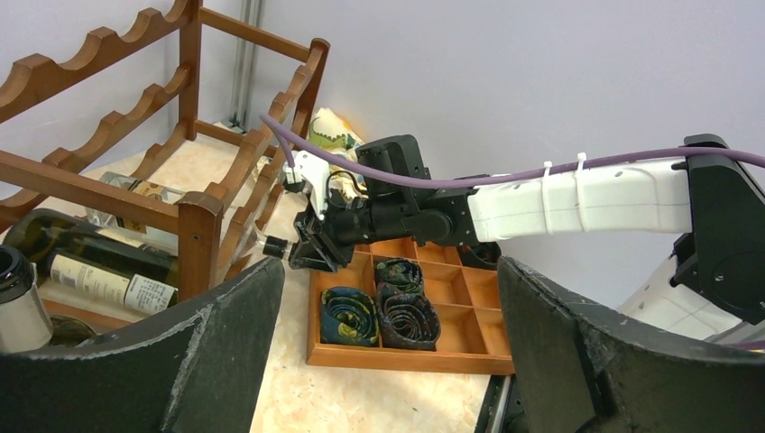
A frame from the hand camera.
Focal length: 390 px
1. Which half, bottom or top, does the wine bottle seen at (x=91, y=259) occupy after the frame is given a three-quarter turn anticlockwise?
top
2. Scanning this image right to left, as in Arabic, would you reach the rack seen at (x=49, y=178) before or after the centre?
after
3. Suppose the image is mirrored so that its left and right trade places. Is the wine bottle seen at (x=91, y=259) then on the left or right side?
right
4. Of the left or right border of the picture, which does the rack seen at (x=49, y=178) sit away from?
right
